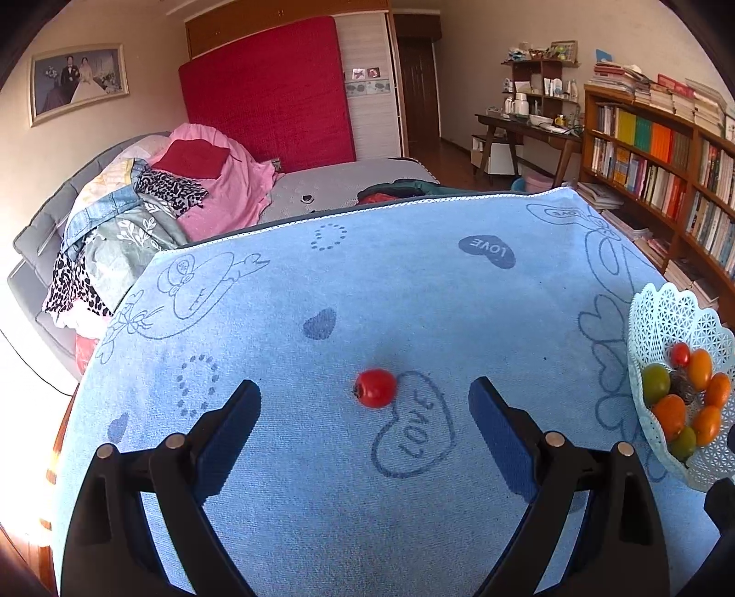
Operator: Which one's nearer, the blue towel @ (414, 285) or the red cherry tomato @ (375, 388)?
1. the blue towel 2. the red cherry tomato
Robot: 2.
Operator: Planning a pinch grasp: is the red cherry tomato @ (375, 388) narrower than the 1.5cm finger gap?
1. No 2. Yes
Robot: 1.
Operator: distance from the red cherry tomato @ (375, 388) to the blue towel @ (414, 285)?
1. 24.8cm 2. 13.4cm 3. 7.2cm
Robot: 2.
